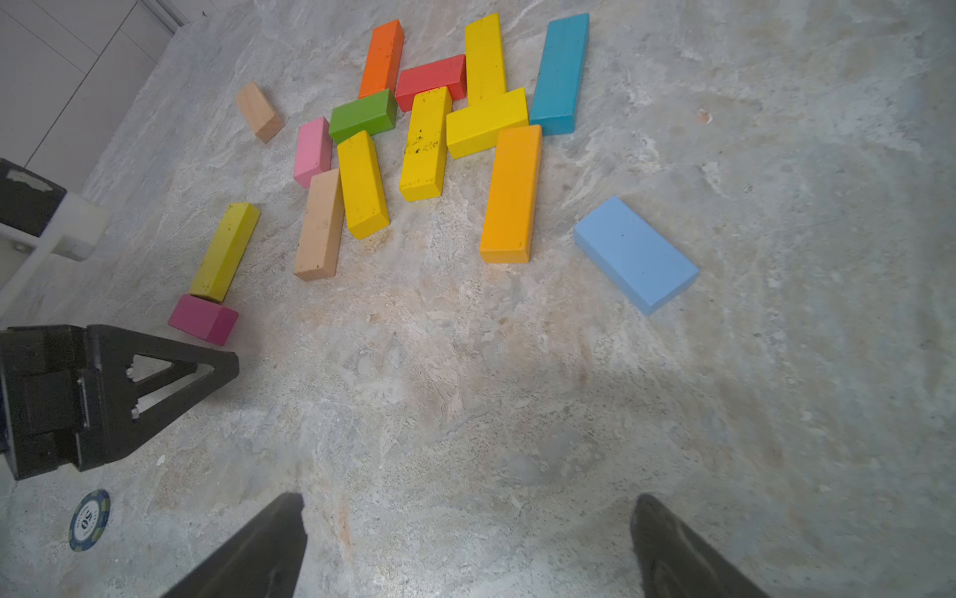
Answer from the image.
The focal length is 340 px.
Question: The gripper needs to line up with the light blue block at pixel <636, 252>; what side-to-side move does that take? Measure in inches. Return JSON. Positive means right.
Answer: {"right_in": 3.5}

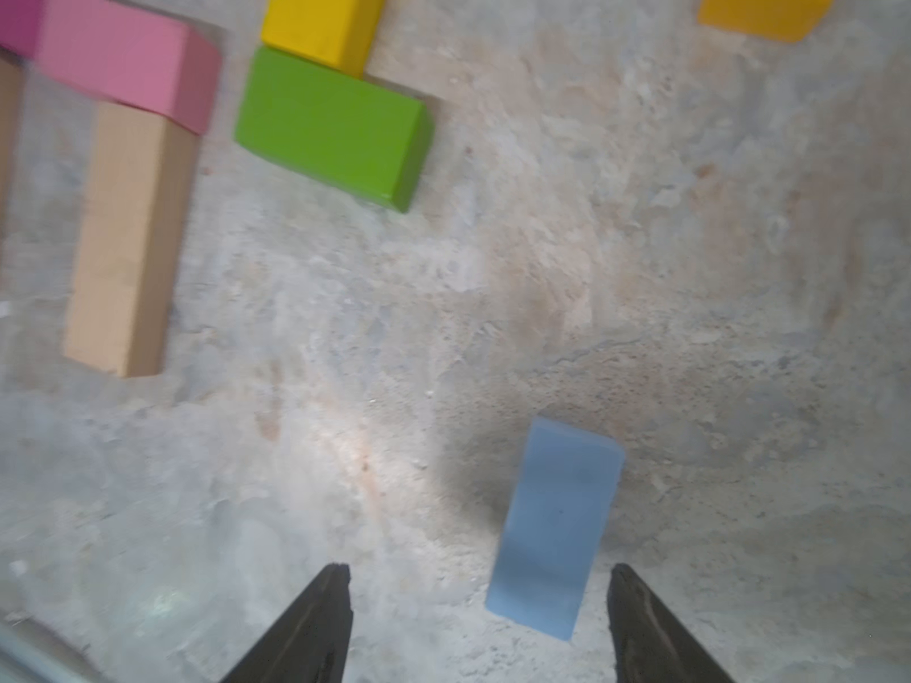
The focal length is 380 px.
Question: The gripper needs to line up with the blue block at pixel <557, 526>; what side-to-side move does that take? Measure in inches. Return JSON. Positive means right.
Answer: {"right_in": 1.0}

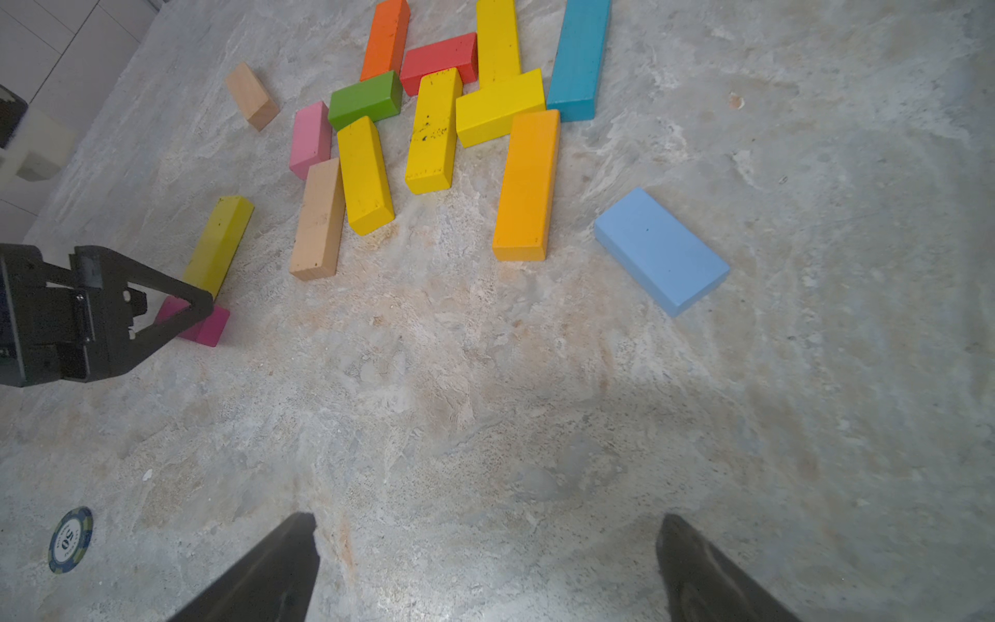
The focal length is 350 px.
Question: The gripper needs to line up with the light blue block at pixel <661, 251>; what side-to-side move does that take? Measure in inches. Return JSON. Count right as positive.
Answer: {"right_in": 3.4}

